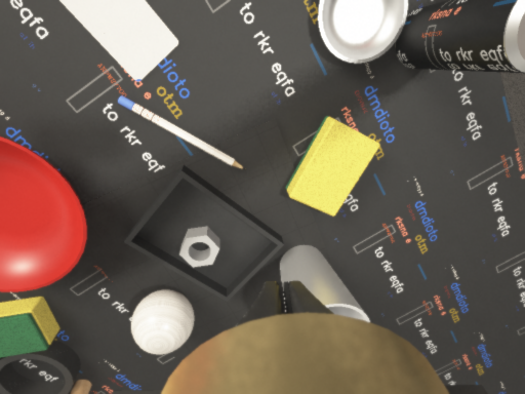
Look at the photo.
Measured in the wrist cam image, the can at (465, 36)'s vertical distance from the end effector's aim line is 11.3 cm up.
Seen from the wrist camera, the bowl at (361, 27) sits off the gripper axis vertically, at 13.3 cm up.
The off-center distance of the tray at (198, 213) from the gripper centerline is 7.7 cm left.
